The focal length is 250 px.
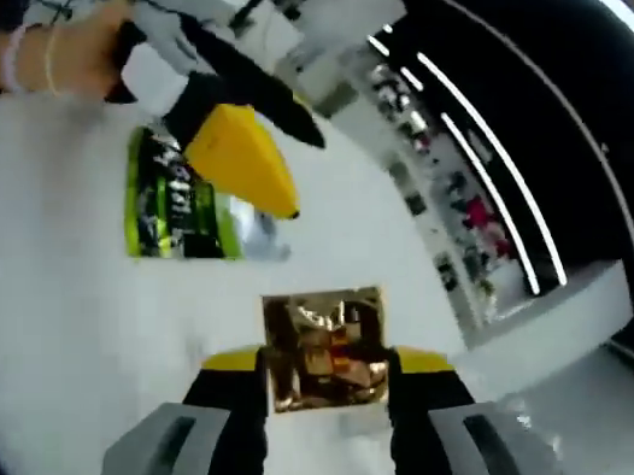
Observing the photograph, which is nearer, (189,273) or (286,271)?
(189,273)

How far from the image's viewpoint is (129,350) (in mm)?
105

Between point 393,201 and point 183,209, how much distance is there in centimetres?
76.7

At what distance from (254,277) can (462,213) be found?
4.881m

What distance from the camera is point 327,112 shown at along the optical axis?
3147 mm

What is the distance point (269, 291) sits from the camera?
0.718 feet

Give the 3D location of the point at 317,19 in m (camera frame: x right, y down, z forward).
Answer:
(-0.040, -3.299, 2.841)

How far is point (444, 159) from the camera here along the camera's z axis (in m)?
4.375

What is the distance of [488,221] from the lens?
3955 millimetres

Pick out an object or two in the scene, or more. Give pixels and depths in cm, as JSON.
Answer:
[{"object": "gold foil packet", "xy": [323, 351], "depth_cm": 11.9}]

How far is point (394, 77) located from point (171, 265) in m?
5.034

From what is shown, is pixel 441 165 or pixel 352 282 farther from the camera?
pixel 441 165

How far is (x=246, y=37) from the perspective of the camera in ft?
4.492

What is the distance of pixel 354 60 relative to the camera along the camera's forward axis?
3.557 metres

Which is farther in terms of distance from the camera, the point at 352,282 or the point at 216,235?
the point at 352,282

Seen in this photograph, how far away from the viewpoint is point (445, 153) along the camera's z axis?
14.246 ft

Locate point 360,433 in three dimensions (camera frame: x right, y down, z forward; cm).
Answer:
(4.3, 20.5, 20.7)

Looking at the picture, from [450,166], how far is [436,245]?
2.959 metres
